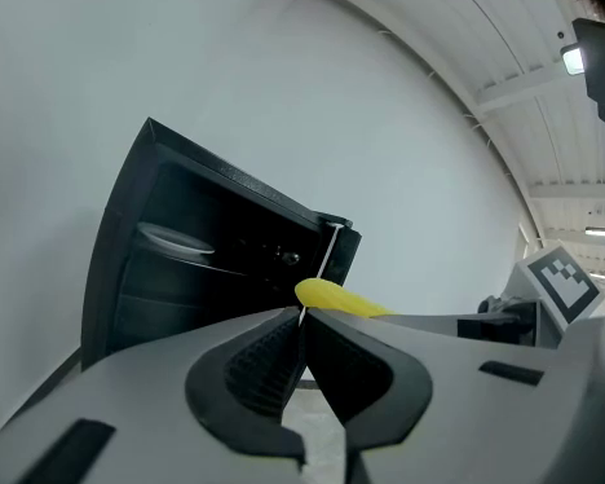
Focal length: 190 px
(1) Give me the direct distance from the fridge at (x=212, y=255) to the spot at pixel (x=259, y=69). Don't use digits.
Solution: One thousand eleven millimetres
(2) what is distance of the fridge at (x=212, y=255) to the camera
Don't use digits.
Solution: Four hundred twenty-three millimetres
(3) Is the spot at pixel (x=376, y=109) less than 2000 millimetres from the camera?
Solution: Yes
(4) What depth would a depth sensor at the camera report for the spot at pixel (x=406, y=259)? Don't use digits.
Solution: One thousand three hundred eighteen millimetres
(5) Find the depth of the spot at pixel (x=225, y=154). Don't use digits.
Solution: Eight hundred twenty-nine millimetres
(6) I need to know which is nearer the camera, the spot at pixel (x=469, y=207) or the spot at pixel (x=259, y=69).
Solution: The spot at pixel (x=259, y=69)
